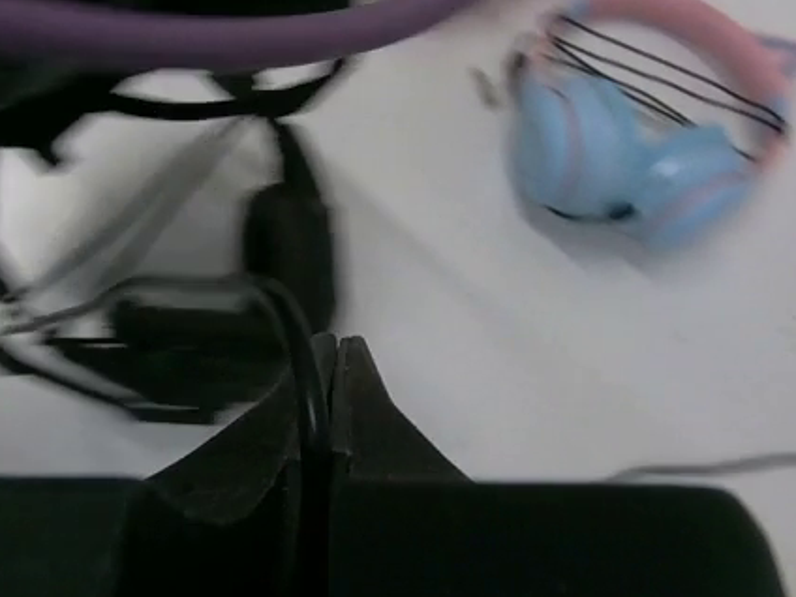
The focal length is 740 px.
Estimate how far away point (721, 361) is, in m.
0.472
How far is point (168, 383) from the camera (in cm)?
32.1
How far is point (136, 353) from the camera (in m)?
0.310
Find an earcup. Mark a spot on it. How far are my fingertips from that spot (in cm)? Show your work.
Where the fingertips would meet: pixel (336, 352), depth ≈ 14.9 cm
Earcup: pixel (697, 179), depth ≈ 41.9 cm
Forward = object depth − fingertip depth = 41.9 − 14.9 = 27.0 cm
Right of the fingertips ≈ 19.5 cm
Down from the fingertips ≈ -6.4 cm
Total distance = √(forward² + right² + down²) = √(27.0² + 19.5² + (-6.4)²) = 33.9 cm
